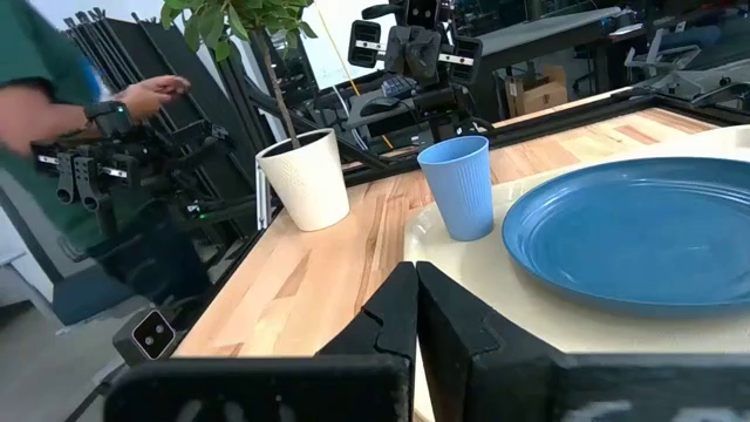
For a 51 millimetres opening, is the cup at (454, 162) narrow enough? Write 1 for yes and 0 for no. 0
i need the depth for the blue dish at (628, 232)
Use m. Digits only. 0.376
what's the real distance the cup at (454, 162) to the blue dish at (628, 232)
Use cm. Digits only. 18.7
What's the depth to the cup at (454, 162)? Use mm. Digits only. 404
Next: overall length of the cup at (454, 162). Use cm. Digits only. 12.3
